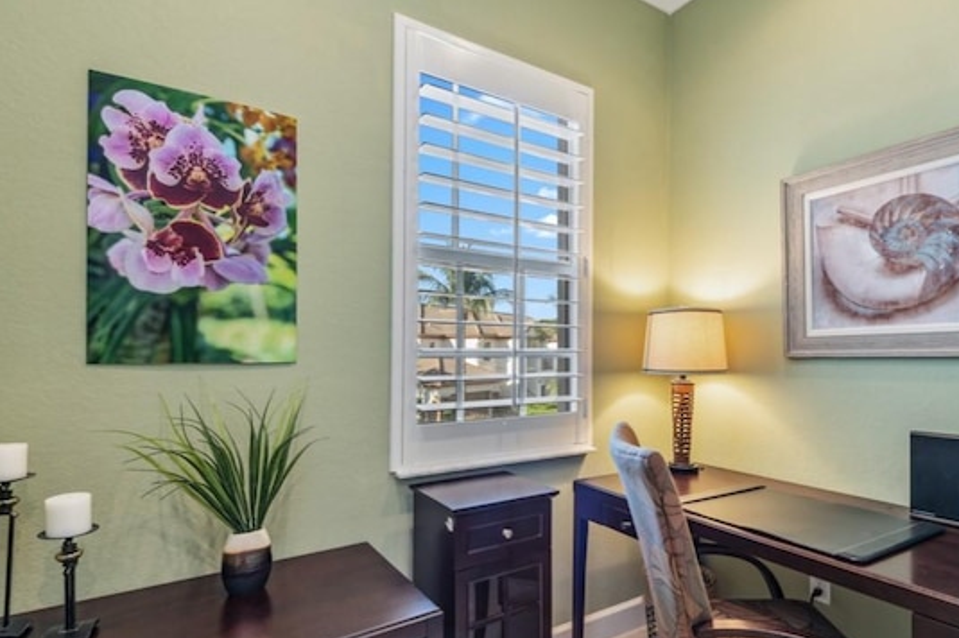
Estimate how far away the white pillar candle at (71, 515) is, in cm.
107.9
